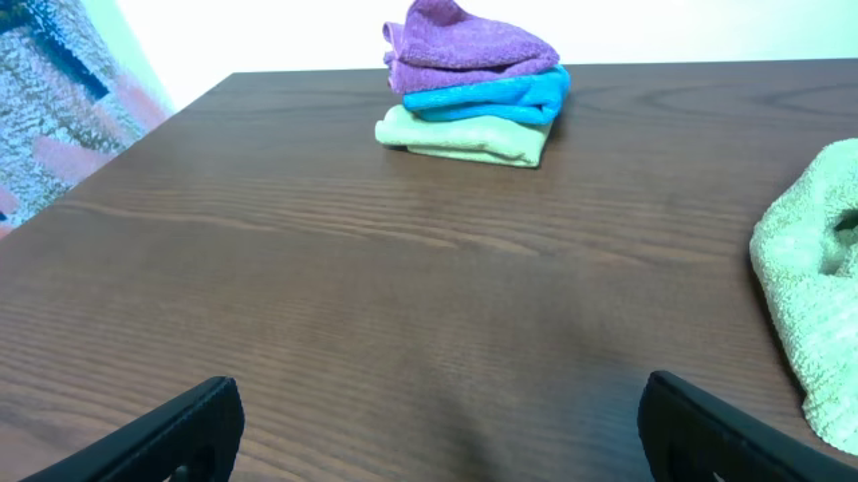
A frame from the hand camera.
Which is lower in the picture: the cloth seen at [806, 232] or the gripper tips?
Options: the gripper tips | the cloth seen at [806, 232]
the gripper tips
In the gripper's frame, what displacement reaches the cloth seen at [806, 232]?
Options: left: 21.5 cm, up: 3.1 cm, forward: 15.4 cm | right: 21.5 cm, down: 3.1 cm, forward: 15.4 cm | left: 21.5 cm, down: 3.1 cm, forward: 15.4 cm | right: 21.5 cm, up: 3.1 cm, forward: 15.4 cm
right: 21.5 cm, down: 3.1 cm, forward: 15.4 cm
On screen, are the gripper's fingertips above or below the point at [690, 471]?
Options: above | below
above
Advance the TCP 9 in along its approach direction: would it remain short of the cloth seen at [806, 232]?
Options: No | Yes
No
